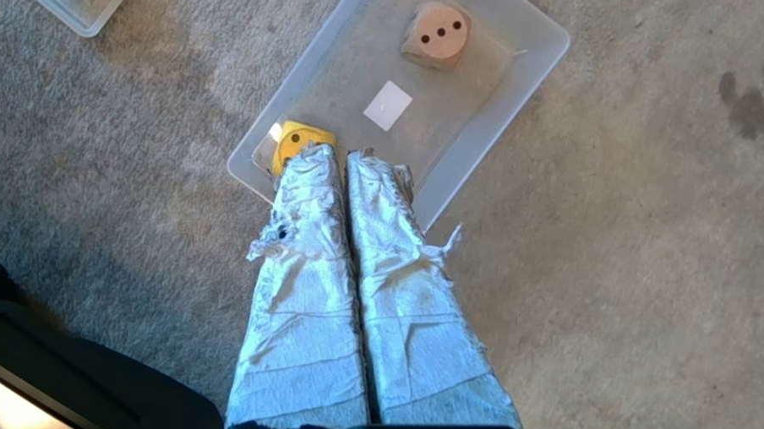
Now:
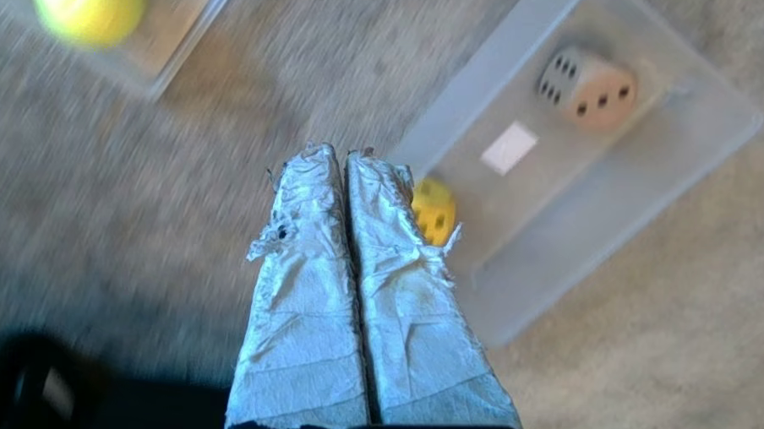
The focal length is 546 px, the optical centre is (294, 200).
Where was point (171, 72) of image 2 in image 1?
[107, 24]
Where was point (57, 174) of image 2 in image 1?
[4, 110]
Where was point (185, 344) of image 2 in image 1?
[93, 308]
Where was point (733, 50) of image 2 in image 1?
[562, 26]
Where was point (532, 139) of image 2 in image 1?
[406, 99]
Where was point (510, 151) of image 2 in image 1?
[389, 109]
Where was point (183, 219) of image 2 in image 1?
[104, 159]
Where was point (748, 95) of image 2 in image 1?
[587, 65]
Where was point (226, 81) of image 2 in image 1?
[149, 34]
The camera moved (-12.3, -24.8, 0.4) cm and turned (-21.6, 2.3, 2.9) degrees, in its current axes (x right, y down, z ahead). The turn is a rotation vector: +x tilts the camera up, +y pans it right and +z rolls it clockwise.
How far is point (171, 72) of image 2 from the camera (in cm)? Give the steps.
In image 1: (107, 24)
Lens distortion: small
Corrected for the turn = (107, 24) rotated by (21.6, -2.3, -2.9) degrees = (18, -241)
Disparity in y = -241 − 72 = -313 px
Pixels from centre = -241 − 200 = -441 px
Depth = (focal length × move down − pixels from centre × move ahead) ÷ disparity = (546 × (-24.8) − (-441) × 0.4) ÷ (-313) = (-13540.8 − (-176.4)) ÷ (-313) = -13364.4 ÷ (-313) = 42.7 cm
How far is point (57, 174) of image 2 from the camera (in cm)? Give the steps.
In image 1: (4, 110)
Lens distortion: small
Corrected for the turn = (4, 110) rotated by (21.6, -2.3, -2.9) degrees = (-81, -114)
Disparity in y = -114 − 174 = -288 px
Pixels from centre = -114 − 200 = -314 px
Depth = (focal length × move down − pixels from centre × move ahead) ÷ disparity = (546 × (-24.8) − (-314) × 0.4) ÷ (-288) = (-13540.8 − (-125.6)) ÷ (-288) = -13415.2 ÷ (-288) = 46.6 cm
